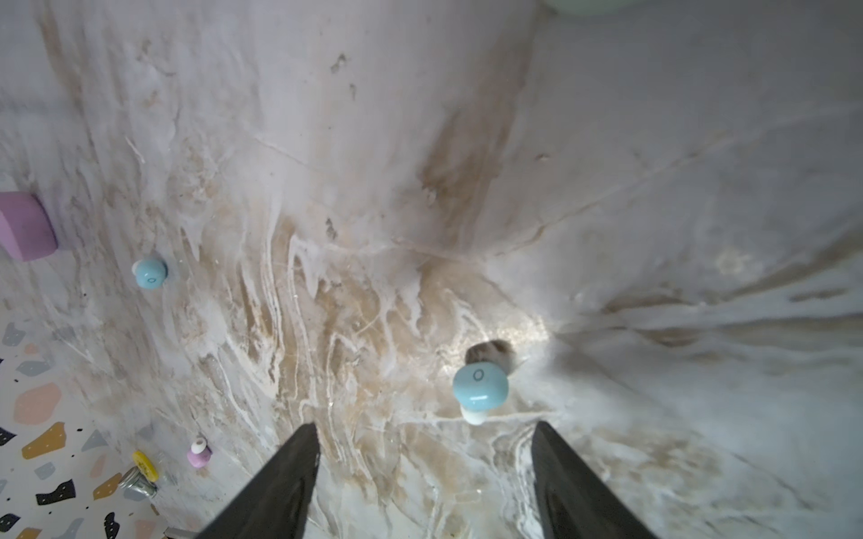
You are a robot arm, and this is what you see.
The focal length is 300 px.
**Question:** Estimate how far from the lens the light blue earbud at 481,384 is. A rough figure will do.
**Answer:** 11 centimetres.

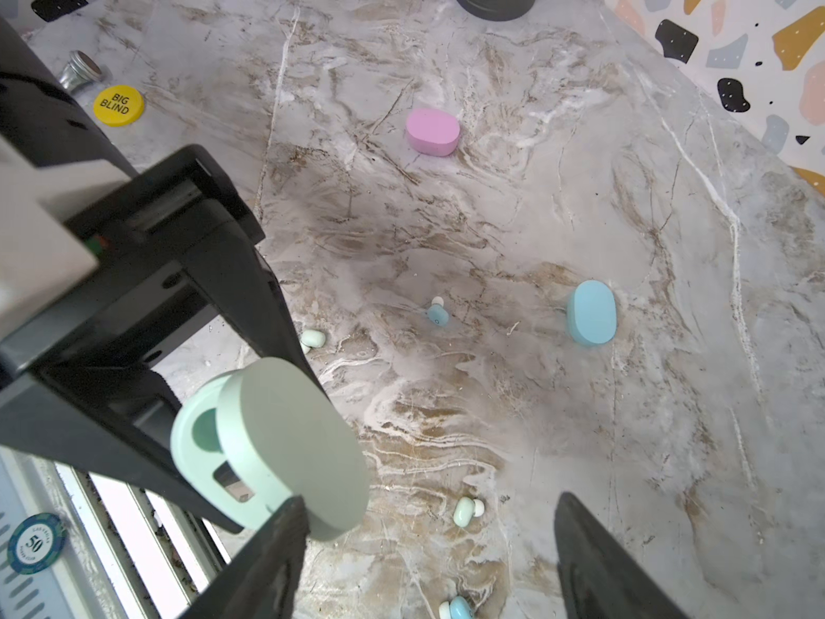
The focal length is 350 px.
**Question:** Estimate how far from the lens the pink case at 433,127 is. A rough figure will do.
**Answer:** 38 centimetres.

